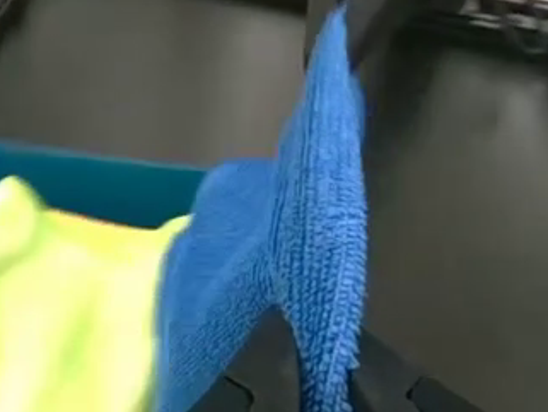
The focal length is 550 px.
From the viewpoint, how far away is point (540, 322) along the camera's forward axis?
0.345 m

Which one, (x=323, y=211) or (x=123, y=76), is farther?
(x=123, y=76)

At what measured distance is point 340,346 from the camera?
0.083 metres

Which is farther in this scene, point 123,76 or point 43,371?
point 123,76

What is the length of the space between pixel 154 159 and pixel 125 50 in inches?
4.75

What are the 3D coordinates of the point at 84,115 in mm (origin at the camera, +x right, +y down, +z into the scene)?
(-136, -64, 395)

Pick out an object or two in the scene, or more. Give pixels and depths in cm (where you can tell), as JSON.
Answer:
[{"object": "lime green towel", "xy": [31, 335]}, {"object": "cloth", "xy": [323, 250], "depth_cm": 9.8}]

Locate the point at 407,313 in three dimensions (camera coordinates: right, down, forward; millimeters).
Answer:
(80, 65, 334)

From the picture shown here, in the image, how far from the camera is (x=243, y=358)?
0.079m

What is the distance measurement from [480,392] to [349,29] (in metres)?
0.236

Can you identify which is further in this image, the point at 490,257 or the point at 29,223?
the point at 490,257

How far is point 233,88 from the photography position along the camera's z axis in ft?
1.432

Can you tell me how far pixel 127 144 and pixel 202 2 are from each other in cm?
18.7

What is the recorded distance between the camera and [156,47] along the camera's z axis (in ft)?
1.487

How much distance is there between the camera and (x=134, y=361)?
8.27 inches

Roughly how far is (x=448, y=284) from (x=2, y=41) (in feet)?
1.218

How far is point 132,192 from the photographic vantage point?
0.297 m

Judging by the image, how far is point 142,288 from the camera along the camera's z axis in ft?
0.757
